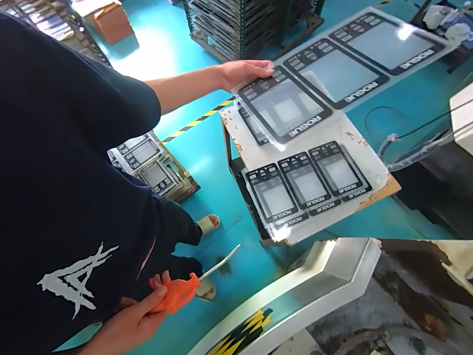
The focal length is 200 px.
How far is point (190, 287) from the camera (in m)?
0.344
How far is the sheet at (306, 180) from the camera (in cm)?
69.9
